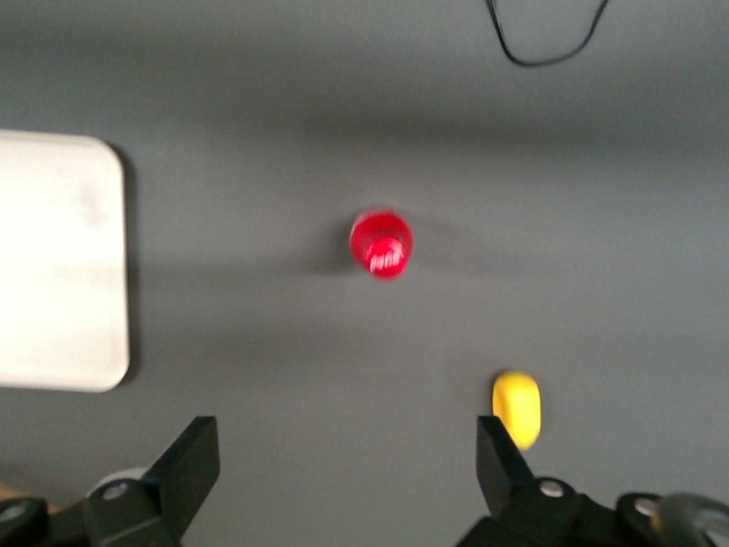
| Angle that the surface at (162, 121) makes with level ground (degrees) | 0 |
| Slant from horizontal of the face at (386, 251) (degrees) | 8 |
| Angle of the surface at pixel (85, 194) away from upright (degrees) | 90 |
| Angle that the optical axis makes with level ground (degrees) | 80 |
